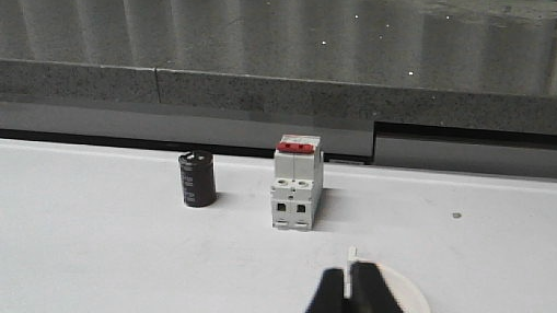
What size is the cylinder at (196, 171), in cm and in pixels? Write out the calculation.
Real size ~ 5.3 cm
Edge pixels: (194, 150), (201, 205)
Apparent size = sqrt((201 - 194)**2 + (205 - 150)**2) = 55 px
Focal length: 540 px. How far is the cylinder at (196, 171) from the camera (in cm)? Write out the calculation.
Distance = focal length * real size / apparent size = 540 * 5.3 / 55 = 52.0 cm
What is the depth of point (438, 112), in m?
0.558
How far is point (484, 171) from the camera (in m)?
0.604
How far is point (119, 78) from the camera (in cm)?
58.0
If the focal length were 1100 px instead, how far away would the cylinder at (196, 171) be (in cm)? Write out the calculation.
Distance = focal length * real size / apparent size = 1100 * 5.3 / 55 = 106.0 cm
